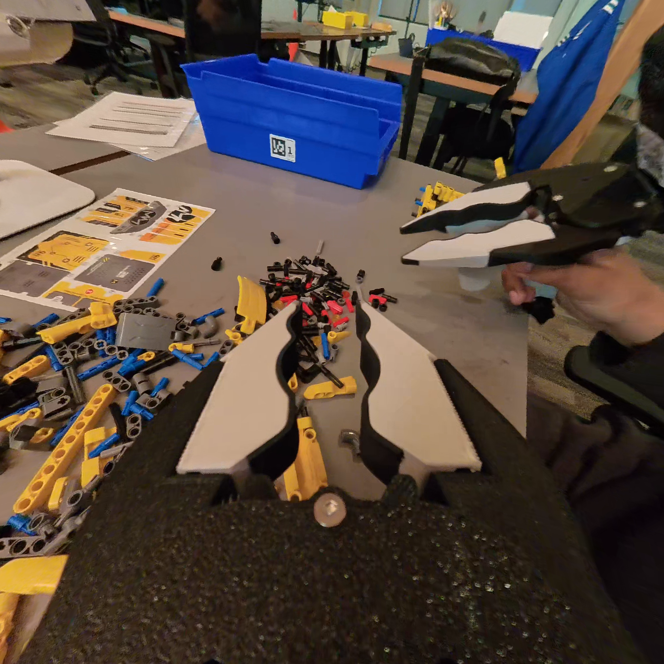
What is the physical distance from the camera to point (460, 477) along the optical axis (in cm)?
6.2

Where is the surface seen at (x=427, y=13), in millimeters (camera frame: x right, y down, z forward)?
(1700, -5664, 4952)

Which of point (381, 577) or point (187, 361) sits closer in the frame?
point (381, 577)

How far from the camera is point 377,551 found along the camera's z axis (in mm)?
47

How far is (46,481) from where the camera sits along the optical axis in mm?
145

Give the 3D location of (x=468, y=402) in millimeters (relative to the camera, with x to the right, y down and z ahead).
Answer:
(39, 20, 79)

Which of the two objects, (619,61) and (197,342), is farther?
(619,61)

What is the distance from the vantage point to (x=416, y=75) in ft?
4.06

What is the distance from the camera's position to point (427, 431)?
0.07m

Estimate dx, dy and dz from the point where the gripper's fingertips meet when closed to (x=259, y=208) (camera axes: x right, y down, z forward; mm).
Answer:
(-95, -148, 211)

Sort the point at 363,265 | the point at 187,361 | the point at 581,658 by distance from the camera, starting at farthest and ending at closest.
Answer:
the point at 363,265, the point at 187,361, the point at 581,658

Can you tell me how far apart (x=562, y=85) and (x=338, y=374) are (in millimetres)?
1920

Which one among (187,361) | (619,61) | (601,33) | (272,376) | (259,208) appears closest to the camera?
(272,376)

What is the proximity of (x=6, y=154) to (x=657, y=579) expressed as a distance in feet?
2.50

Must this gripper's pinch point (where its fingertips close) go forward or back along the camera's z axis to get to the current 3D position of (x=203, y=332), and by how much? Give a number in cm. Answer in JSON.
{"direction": "forward", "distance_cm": 6.6}

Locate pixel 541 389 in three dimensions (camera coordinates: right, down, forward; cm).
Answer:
(86.2, 23.7, 114.9)

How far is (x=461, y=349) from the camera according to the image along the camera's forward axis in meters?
0.25

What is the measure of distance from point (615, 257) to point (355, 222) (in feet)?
0.85

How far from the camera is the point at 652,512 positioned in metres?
0.20

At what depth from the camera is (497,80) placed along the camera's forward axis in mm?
1173

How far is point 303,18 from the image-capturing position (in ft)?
15.96

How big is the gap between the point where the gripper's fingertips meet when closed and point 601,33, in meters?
1.94

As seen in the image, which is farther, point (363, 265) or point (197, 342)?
point (363, 265)

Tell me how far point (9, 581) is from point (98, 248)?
0.26 meters

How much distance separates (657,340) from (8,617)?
0.43 m

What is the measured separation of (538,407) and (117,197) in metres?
0.59

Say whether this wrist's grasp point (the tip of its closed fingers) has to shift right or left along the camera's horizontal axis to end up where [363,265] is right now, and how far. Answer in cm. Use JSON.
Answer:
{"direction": "right", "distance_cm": 3.5}
